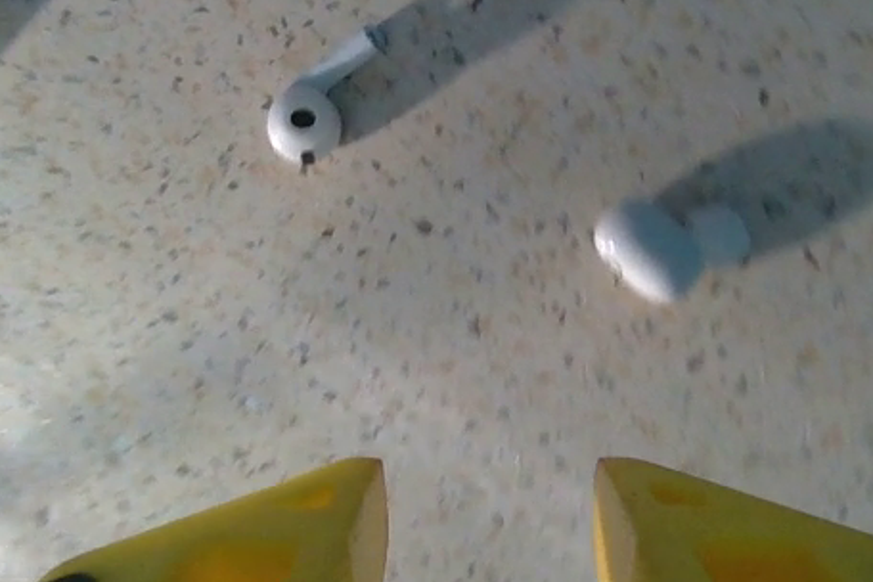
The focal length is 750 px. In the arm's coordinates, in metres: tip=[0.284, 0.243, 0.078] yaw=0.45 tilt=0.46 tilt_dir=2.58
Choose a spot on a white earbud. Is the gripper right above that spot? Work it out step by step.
White earbud: at (303, 119)
Where the gripper would land: (567, 359)
Gap right in the picture ≈ -0.051 m
Gap up in the picture ≈ 0.050 m
Picture right, in the arm's axes = (cos(yaw), sin(yaw)) = (cos(0.45), sin(0.45)) = (0.900, 0.435)
Picture up, in the arm's axes = (-sin(yaw), cos(yaw)) = (-0.435, 0.900)
Move = gap right × picture right + gap up × picture up = -0.051 × (0.900, 0.435) + 0.050 × (-0.435, 0.900) = (-0.068, 0.023) m
New position = tip + move = (0.284, 0.243) + (-0.068, 0.023) = (0.216, 0.266) m
Length of the move = √((-0.068)² + 0.023²) = 0.072 m
Lined up (within 0.02 m)? 0.072 ≥ 0.02, so no
